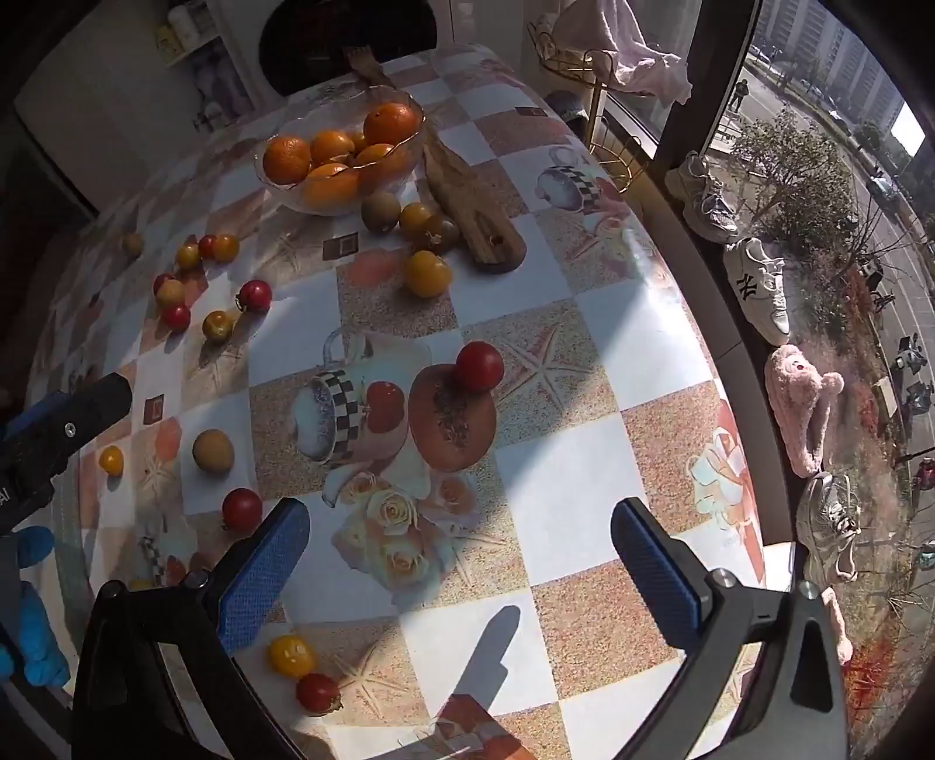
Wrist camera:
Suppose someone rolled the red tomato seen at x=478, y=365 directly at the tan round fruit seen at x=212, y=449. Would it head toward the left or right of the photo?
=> left
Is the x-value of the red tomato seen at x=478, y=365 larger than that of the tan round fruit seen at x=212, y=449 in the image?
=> yes
